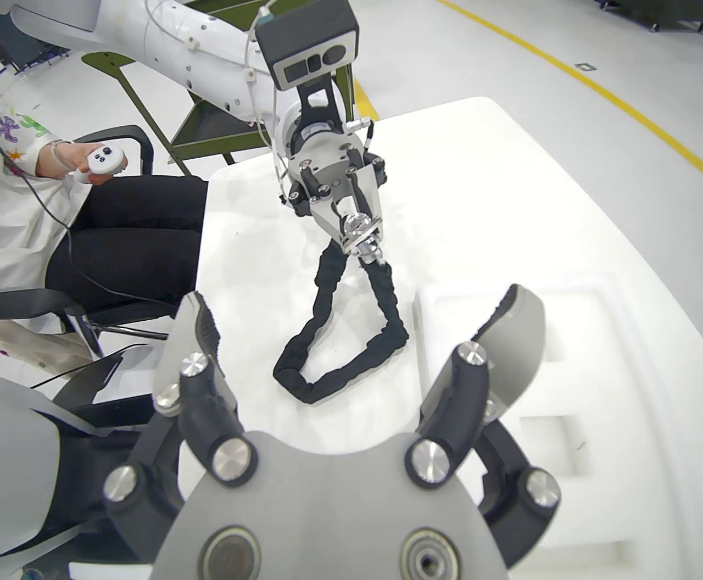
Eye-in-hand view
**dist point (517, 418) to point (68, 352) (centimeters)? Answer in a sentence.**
I'd say 95.2 cm.

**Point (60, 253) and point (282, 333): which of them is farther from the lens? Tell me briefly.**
Looks like point (60, 253).

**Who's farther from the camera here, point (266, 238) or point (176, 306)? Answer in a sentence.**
I'd go with point (176, 306).

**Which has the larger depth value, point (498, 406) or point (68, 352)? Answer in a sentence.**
Point (68, 352) is further away.

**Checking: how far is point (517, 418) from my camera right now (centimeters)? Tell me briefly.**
22.2 cm, roughly.

